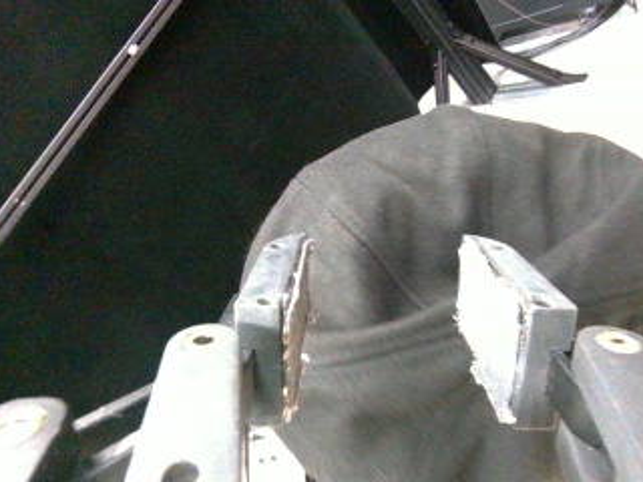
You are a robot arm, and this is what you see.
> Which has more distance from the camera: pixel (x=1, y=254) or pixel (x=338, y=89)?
pixel (x=338, y=89)
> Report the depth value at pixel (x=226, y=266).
Pixel (x=226, y=266) sits about 123.2 cm away.
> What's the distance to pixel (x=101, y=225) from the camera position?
I'd estimate 108.0 cm.
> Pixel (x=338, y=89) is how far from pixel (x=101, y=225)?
Just about 74.0 cm.
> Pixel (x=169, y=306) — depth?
I'd say 119.4 cm.
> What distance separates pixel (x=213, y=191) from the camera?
117.7 cm from the camera.
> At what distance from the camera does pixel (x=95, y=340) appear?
Its depth is about 113.6 cm.
